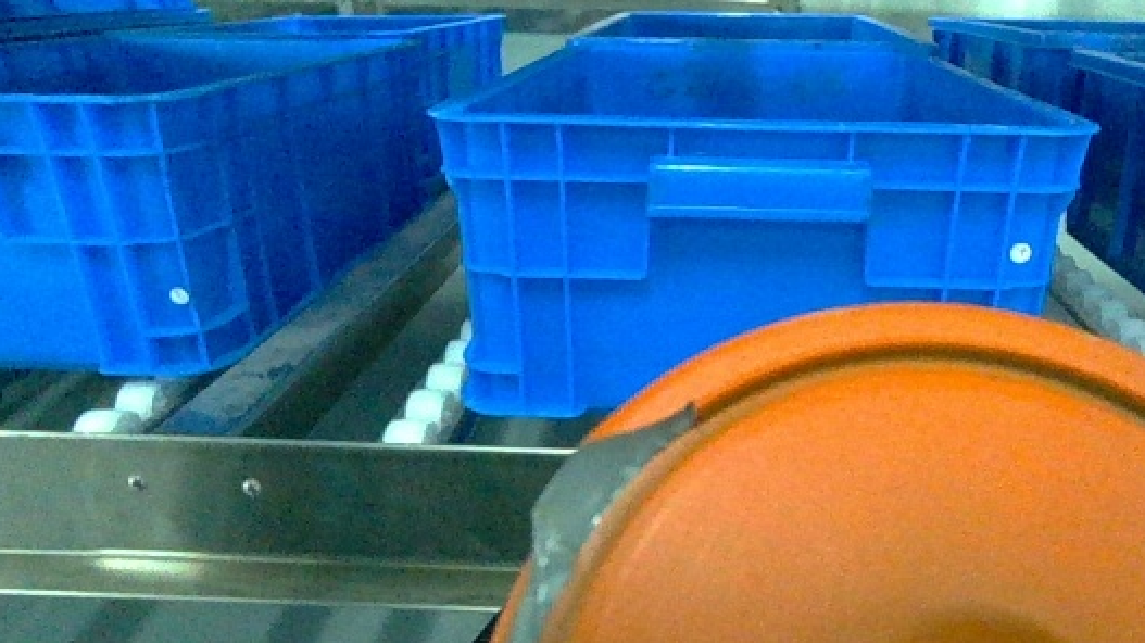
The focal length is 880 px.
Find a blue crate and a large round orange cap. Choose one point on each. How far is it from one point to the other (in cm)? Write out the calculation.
Blue crate: pixel (668, 196), depth ≈ 41.0 cm
Large round orange cap: pixel (957, 565), depth ≈ 10.4 cm
Offset in the image plane ≈ 9.9 cm
Depth offset = 41.0 - 10.4 = 30.6 cm
Straight-line distance = sqrt(offset in the image plane^2 + depth offset^2) = sqrt(9.9^2 + 30.6^2) = 32.2 cm
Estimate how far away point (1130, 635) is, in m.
0.10
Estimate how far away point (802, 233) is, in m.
0.43
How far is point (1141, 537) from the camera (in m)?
0.11
